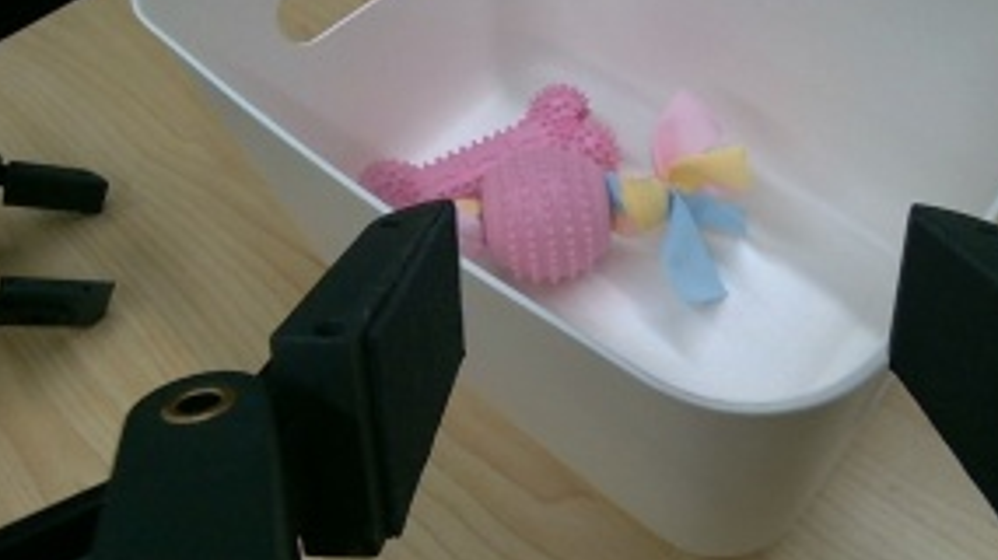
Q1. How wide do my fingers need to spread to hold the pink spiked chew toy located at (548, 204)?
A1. 5.1 centimeters

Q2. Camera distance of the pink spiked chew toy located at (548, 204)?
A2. 30.0 centimeters

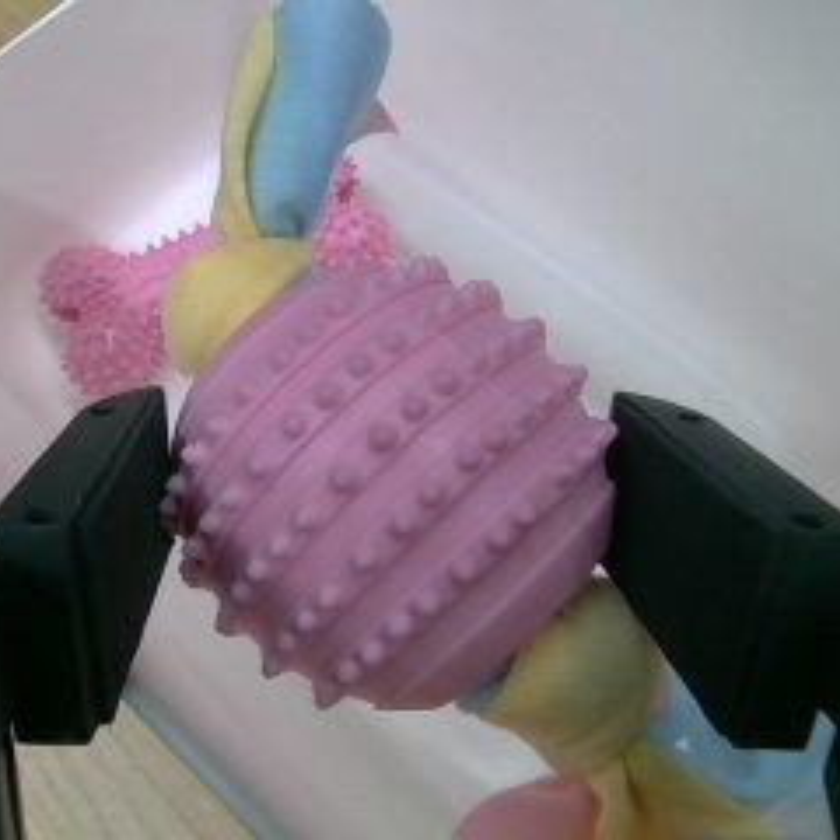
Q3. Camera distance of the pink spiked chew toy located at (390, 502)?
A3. 7.9 centimeters

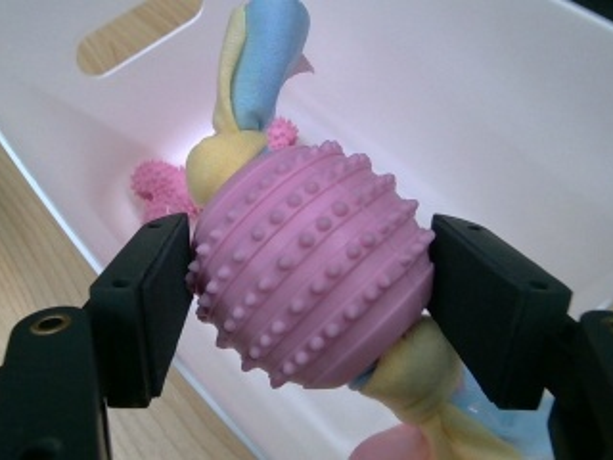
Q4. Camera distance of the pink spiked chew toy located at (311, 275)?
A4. 7.8 centimeters

